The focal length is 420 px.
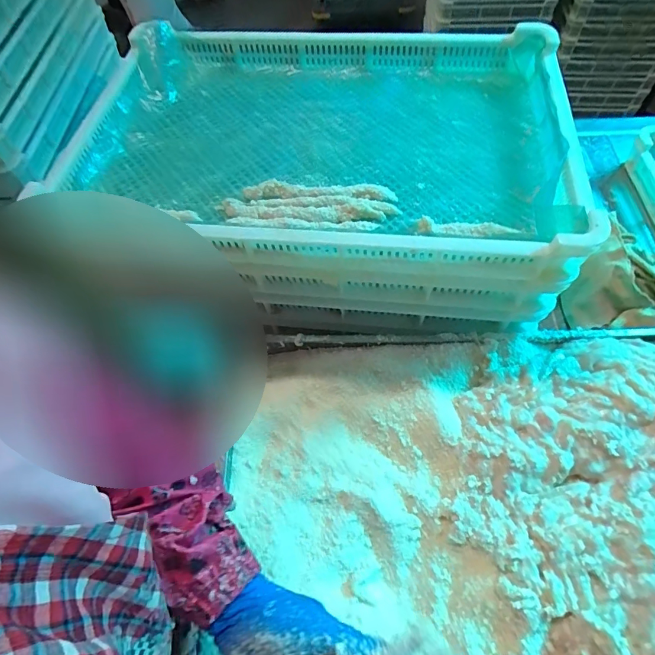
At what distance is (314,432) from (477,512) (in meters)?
0.19

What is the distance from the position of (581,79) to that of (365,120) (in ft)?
5.00

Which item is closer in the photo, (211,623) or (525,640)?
(211,623)

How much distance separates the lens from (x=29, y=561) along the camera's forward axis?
0.20 meters

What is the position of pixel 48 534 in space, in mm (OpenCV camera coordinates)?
(-132, 98, 201)

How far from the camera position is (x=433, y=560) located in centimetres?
42.7

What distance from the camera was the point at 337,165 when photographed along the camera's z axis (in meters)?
0.52

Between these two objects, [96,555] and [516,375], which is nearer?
[96,555]

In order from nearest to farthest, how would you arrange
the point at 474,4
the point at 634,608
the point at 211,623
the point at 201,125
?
the point at 211,623 → the point at 634,608 → the point at 201,125 → the point at 474,4

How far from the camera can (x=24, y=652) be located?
17.2cm

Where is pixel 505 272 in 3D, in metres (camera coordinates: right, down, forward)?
(0.184, -0.057, 0.440)

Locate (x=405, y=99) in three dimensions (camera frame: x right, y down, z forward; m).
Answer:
(0.109, -0.316, 0.588)

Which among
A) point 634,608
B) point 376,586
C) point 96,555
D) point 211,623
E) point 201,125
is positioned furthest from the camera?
point 201,125

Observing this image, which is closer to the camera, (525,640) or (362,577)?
(525,640)

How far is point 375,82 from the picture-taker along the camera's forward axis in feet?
2.02

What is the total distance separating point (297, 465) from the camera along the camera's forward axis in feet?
1.54

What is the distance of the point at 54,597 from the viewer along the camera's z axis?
0.20 meters

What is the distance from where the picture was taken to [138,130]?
0.59 m

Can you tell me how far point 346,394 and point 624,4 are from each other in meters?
1.70

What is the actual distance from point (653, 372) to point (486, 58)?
1.511 feet

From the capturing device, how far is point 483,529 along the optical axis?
41.8 cm

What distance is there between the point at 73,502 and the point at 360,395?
0.34m

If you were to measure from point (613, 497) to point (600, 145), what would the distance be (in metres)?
0.69
